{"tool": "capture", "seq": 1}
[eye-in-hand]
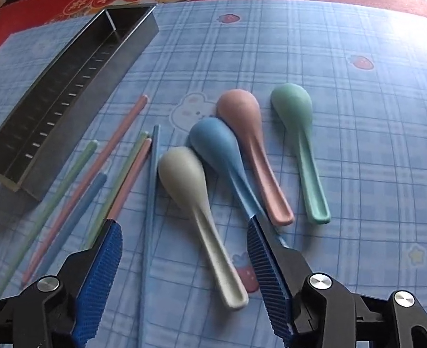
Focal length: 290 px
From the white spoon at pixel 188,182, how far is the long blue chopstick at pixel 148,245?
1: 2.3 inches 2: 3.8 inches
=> 1
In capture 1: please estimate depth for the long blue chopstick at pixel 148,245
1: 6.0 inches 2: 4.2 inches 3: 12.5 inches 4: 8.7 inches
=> 4
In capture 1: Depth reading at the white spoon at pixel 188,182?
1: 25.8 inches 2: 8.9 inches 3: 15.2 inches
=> 2
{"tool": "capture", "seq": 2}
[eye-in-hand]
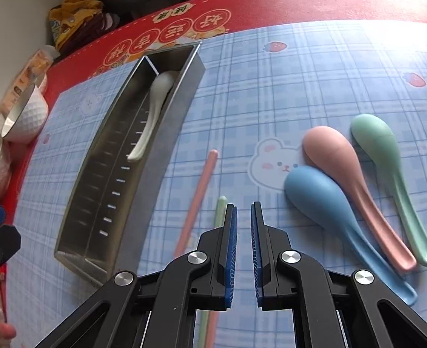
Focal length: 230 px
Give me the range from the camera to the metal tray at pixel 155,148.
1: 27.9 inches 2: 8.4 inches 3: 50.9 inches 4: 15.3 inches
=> 2
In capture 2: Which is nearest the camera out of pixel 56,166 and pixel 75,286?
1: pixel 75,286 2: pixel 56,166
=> 1
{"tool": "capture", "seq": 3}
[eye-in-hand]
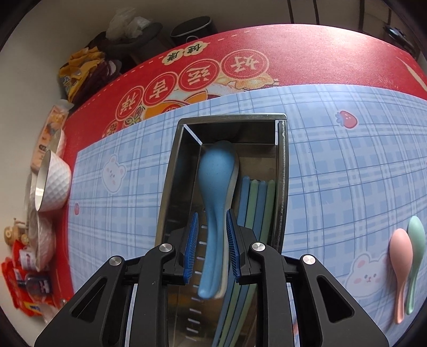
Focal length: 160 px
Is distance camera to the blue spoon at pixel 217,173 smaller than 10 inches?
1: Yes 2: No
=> 1
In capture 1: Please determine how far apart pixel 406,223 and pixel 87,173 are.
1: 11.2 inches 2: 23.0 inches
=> 1
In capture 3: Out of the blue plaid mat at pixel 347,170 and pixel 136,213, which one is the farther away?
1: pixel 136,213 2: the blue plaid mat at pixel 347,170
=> 1
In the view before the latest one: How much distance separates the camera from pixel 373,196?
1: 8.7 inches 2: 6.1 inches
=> 2
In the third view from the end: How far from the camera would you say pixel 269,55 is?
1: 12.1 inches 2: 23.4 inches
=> 1
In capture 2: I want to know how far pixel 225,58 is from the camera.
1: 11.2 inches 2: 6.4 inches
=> 1
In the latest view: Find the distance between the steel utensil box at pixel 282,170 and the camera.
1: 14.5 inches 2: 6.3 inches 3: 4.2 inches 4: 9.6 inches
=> 3
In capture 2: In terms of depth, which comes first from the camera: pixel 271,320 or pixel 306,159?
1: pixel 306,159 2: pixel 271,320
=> 2
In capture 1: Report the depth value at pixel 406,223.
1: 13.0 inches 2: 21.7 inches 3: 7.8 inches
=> 3
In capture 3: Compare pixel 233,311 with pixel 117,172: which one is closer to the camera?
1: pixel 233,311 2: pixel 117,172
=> 1
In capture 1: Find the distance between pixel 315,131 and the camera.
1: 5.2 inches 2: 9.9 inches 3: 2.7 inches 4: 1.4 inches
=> 2
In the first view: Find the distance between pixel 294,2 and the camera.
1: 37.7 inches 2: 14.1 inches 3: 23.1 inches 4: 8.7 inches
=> 2
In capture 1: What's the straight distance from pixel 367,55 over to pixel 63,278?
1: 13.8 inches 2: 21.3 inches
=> 1
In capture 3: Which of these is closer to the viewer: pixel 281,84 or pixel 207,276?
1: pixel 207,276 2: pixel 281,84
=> 1
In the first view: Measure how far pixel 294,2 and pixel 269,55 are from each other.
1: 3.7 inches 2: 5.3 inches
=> 2
